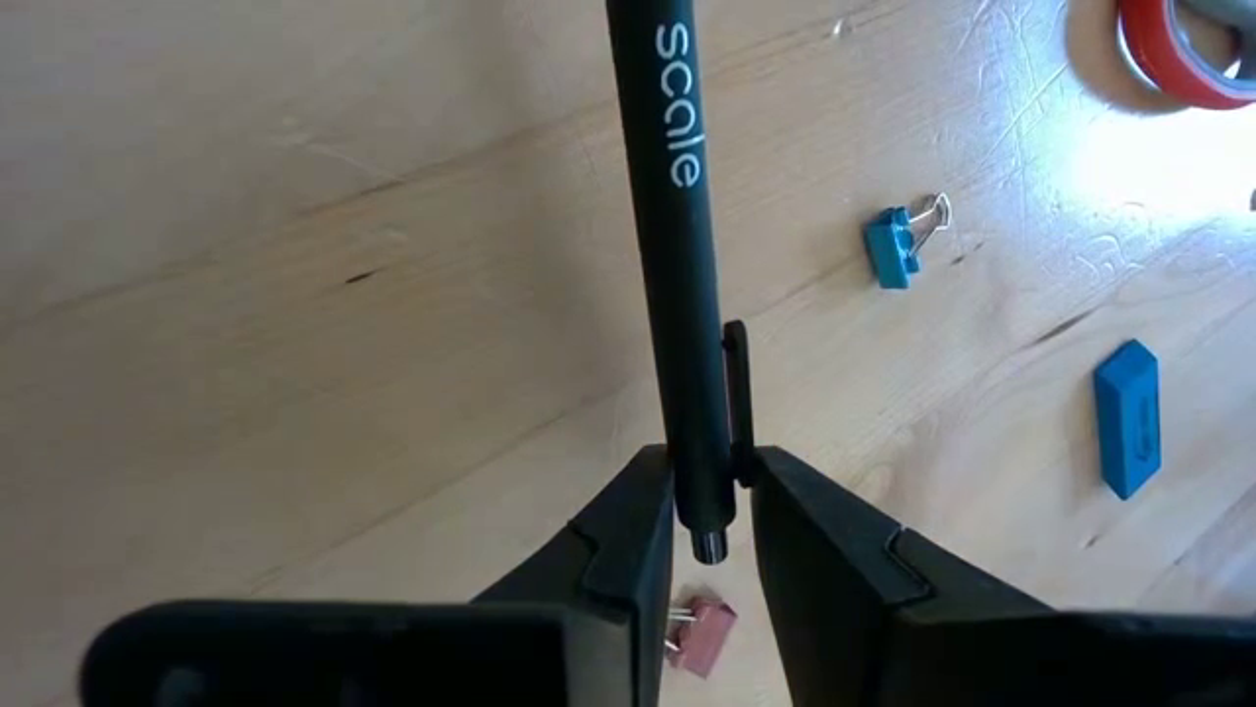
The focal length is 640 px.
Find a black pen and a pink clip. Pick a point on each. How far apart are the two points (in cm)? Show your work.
Black pen: at (664, 217), depth ≈ 8.8 cm
Pink clip: at (685, 633), depth ≈ 14.9 cm
Offset across the image ≈ 8.4 cm
Depth offset = 14.9 − 8.8 = 6.1 cm
Total distance = √(offset across the image² + depth offset²) = √(8.4² + 6.1²) = 10.4 cm
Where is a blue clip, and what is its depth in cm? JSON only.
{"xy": [897, 240], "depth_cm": 14.9}
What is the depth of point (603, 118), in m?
0.113
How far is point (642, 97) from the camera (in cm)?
8.1
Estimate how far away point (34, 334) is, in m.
0.081
